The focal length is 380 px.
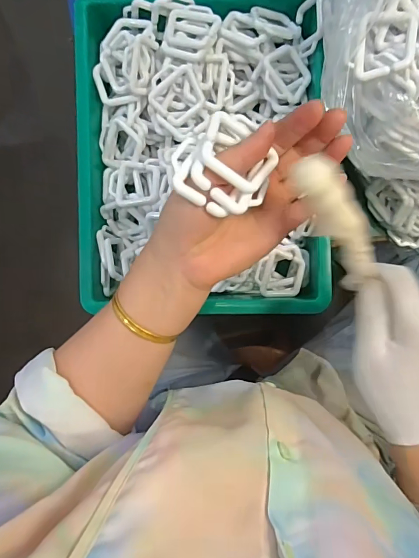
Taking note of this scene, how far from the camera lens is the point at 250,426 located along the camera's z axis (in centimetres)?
25.9

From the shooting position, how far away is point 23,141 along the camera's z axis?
1.413 m

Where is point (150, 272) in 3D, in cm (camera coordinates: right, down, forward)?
(-4.3, -0.5, 28.3)

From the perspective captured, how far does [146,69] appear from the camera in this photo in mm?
403

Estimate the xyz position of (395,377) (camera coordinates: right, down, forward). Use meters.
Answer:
(0.127, 0.067, 0.255)

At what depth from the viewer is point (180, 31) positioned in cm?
40.4

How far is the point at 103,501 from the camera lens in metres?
0.195

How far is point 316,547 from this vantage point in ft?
0.678

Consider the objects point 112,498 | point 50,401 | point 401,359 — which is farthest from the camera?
point 50,401

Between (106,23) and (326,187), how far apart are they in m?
0.352

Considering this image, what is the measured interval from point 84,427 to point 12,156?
1382 mm

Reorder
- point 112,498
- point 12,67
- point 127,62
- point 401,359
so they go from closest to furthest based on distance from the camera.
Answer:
1. point 112,498
2. point 401,359
3. point 127,62
4. point 12,67

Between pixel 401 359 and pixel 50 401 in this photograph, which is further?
pixel 50 401

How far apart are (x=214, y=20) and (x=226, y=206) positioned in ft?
0.846

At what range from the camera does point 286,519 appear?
0.215 meters

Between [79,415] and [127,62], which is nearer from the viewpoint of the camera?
[79,415]

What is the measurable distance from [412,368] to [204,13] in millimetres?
392

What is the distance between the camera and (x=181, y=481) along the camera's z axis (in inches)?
8.18

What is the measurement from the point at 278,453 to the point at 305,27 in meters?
0.423

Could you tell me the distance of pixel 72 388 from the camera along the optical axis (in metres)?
0.295

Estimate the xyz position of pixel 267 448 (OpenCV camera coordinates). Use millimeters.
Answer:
(38, 111, 247)

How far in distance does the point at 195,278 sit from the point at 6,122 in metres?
1.409

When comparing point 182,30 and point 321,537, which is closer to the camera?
point 321,537
